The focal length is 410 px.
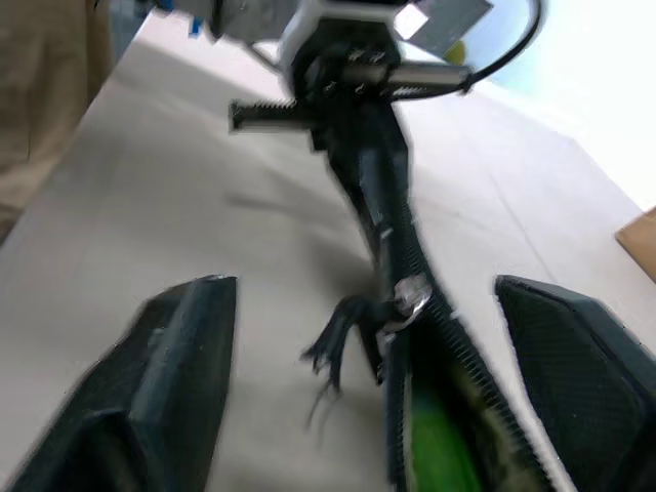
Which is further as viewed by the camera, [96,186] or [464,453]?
[96,186]

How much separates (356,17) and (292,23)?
0.030 meters

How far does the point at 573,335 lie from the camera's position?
0.071 metres

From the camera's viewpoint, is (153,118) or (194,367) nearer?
(194,367)

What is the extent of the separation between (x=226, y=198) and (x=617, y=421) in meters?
0.219

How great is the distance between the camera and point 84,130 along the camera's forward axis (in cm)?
24.5

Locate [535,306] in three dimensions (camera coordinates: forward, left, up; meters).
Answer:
(0.084, -0.045, -0.013)

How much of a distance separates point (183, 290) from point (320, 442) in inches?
4.23

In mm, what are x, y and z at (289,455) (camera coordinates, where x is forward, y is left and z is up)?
(149, 12, -78)

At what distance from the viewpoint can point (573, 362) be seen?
0.071 metres

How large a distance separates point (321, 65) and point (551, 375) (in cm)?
15.0

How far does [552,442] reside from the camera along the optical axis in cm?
7.9

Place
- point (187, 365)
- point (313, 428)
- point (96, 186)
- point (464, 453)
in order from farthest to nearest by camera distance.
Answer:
1. point (96, 186)
2. point (313, 428)
3. point (464, 453)
4. point (187, 365)

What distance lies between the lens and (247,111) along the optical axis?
0.639 feet

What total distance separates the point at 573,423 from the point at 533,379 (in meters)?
0.014

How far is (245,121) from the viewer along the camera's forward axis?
19.8 centimetres

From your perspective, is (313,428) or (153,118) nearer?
(313,428)

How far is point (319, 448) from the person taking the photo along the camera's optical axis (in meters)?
0.155

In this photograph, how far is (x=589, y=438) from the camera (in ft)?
0.221

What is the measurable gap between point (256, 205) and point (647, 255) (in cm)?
47.3

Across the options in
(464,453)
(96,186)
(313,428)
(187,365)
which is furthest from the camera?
(96,186)

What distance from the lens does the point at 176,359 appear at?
0.061 meters

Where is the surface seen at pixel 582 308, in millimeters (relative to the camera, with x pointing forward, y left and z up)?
(74, -48, -11)
